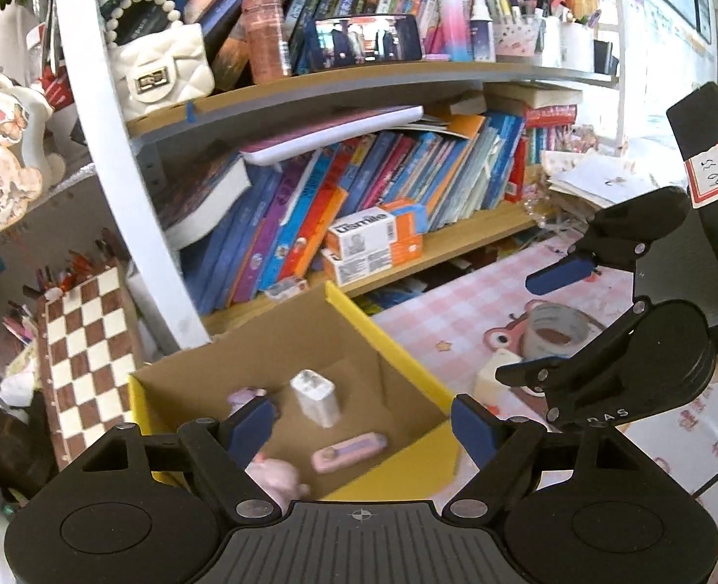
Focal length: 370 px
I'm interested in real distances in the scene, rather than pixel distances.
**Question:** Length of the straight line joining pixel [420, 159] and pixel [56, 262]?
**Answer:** About 24.3 inches, straight-line.

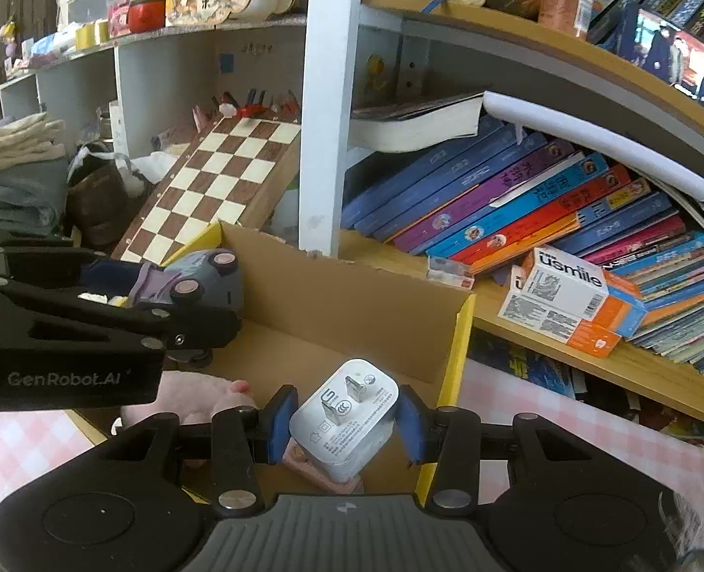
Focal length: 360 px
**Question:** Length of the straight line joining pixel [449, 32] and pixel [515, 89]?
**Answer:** About 7.1 inches, straight-line.

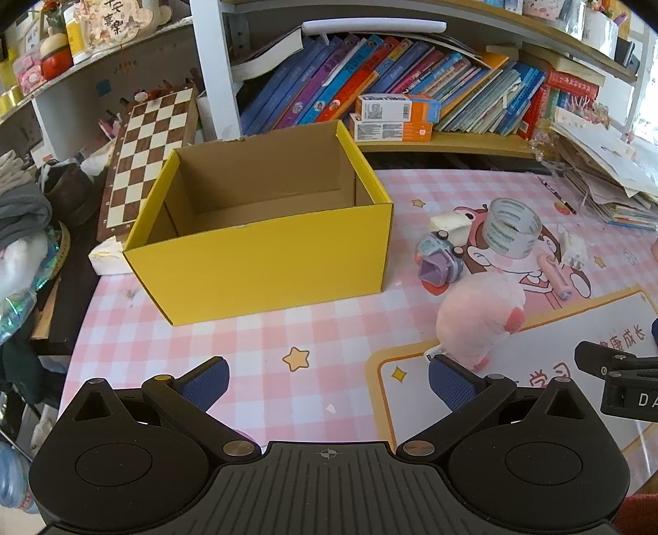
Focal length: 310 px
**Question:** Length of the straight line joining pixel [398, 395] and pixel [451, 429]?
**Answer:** About 8.0 inches, straight-line.

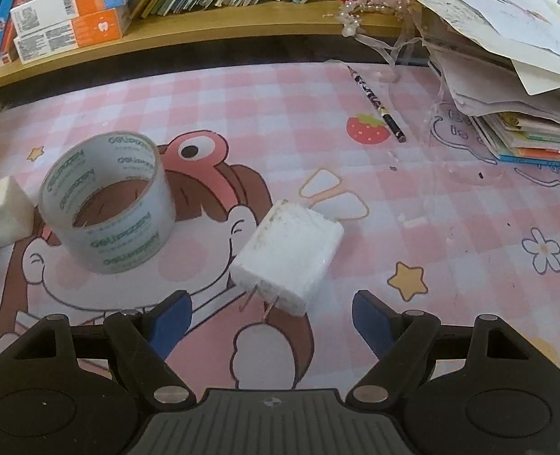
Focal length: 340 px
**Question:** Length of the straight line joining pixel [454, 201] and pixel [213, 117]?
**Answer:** About 8.1 inches, straight-line.

